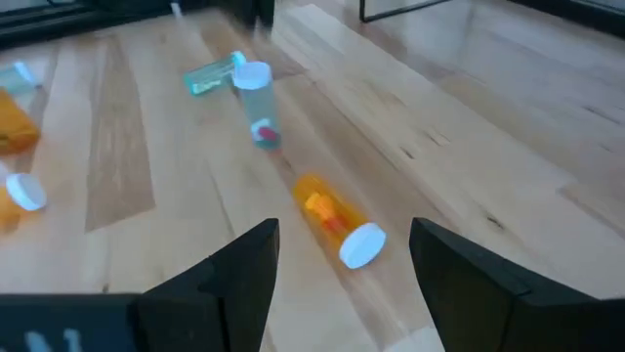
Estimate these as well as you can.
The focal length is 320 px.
| estimated width of the cap at (363,243) | 1.0 in |
